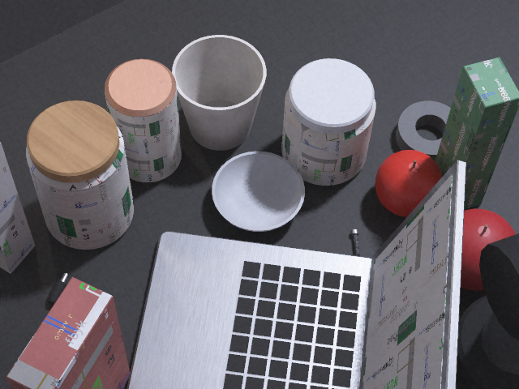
Guess how far the jar located at (80, 174) is from the lens. Give it in inches. Round it.
around 36 in

Guess how far the point at (485, 132) is from the lens. Give it in inches. Round it.
around 37 in

Guess how far the point at (64, 127) is from the lens. Give it in inches. Round it.
around 37 in

Guess how far the plug located at (57, 288) is from the lens. Give it in inches. Round it.
around 39 in

Guess how far the can located at (146, 117) is from the lens. Give it in inches. Round it.
around 38 in

